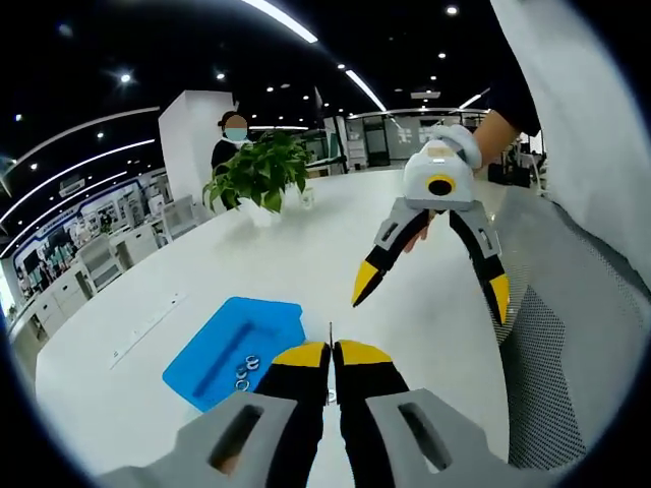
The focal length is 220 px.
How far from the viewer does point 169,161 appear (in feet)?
8.600

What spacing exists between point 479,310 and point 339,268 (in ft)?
0.875

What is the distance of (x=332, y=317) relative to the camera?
298 mm

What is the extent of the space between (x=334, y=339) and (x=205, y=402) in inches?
7.36

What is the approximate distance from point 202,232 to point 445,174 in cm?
101.5

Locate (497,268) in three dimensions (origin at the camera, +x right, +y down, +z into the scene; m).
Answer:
(0.161, 0.023, 0.159)

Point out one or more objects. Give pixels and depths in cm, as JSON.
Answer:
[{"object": "potted plant", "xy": [259, 173], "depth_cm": 61.1}]

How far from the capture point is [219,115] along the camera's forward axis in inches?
106.49

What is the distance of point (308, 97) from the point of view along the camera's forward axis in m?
4.105

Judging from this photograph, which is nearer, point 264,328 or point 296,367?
point 296,367

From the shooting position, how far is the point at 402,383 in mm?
62

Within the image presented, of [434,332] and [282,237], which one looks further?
[282,237]

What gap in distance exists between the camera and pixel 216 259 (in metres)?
0.566

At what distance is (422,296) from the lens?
0.300m

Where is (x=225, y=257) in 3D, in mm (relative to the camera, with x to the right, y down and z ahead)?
(-299, 36, 563)

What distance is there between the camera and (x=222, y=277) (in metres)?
0.462

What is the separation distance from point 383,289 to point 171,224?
2.616 m

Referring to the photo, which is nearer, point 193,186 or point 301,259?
point 301,259
